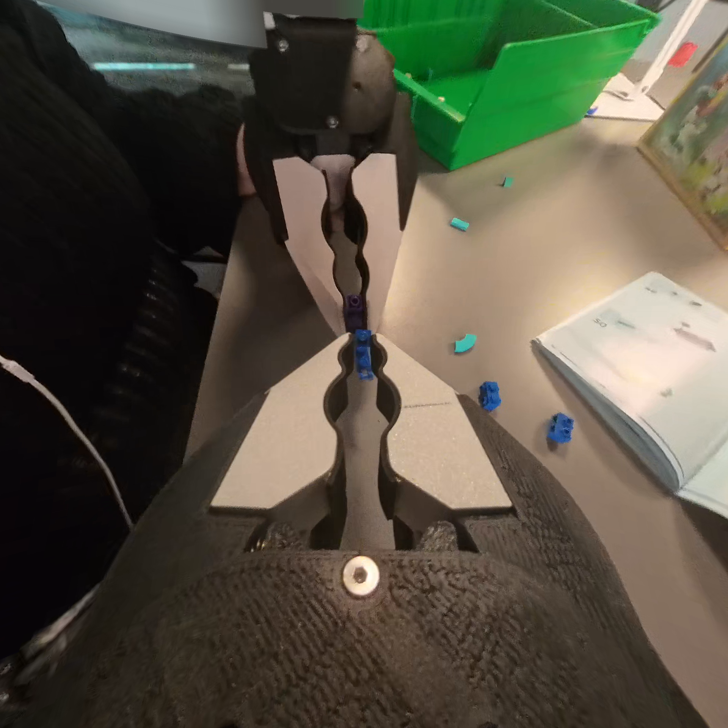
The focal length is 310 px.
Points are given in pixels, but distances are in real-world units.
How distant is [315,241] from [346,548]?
16.1cm

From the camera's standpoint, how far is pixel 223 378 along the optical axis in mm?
191

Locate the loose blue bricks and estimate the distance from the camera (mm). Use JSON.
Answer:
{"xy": [489, 395], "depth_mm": 198}

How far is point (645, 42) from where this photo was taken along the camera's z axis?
140.4cm

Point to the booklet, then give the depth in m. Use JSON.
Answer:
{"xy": [650, 374], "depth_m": 0.218}

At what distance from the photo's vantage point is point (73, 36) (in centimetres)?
185.1

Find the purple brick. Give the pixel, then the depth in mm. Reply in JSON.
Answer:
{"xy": [354, 311], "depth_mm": 166}

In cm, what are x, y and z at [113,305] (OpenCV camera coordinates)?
(-15.7, -3.7, 19.2)

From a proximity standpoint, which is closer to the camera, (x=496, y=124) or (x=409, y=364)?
(x=409, y=364)

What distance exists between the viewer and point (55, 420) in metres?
0.157

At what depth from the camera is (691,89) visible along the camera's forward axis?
34.7cm

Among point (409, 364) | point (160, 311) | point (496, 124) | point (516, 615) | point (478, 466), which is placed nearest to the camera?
point (516, 615)

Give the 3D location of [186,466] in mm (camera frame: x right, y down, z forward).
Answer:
(-43, 25, 73)

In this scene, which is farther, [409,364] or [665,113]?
[665,113]

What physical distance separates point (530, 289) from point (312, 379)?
23.5cm

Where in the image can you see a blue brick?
(363, 354)

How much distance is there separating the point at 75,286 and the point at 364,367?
0.544ft

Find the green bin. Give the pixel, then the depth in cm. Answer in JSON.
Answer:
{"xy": [512, 90], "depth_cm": 27.7}

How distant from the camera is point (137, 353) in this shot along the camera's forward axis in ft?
0.668

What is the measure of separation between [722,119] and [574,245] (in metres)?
0.222

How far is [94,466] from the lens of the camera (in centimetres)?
17.9

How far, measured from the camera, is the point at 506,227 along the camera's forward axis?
11.68 inches
